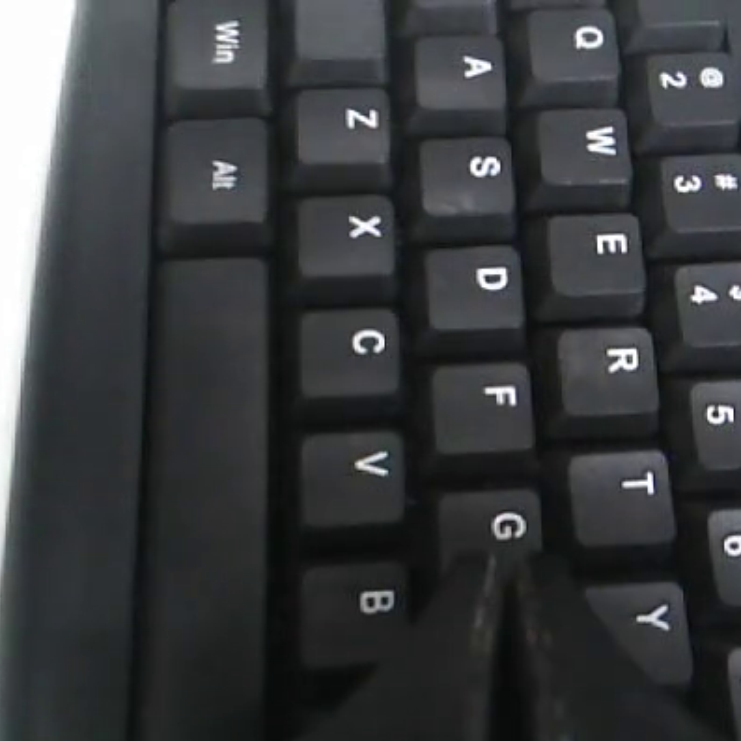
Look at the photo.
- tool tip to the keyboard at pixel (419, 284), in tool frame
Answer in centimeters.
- Left: 1.3 cm, then up: 4.3 cm, then forward: 3.7 cm
